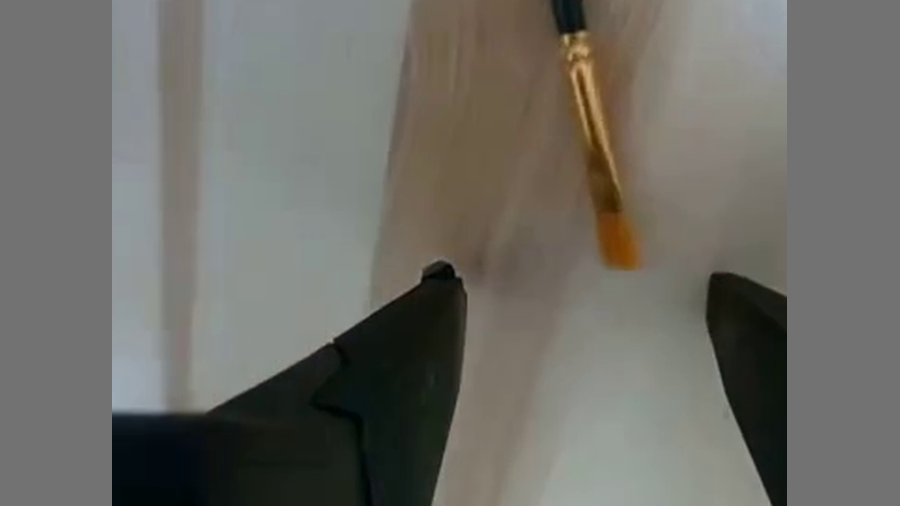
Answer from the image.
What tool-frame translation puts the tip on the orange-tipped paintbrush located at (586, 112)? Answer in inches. Left by 0.1 inches, up by 1.3 inches and forward by 0.1 inches.
